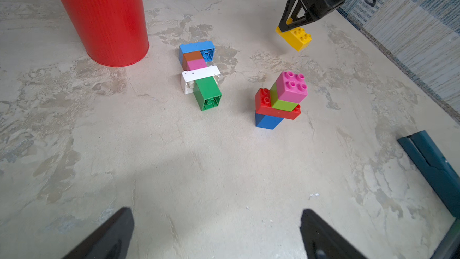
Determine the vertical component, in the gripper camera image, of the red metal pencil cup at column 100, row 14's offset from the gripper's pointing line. up: 97 mm
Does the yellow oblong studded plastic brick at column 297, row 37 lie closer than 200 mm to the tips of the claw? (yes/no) no
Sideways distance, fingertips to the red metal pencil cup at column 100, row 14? left: 156 mm
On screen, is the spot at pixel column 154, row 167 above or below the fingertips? above
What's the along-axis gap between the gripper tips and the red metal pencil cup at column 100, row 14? about 202 mm
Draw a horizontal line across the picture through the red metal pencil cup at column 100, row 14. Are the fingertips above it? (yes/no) no
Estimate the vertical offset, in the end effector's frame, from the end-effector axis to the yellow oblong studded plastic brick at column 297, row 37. up: 63 mm
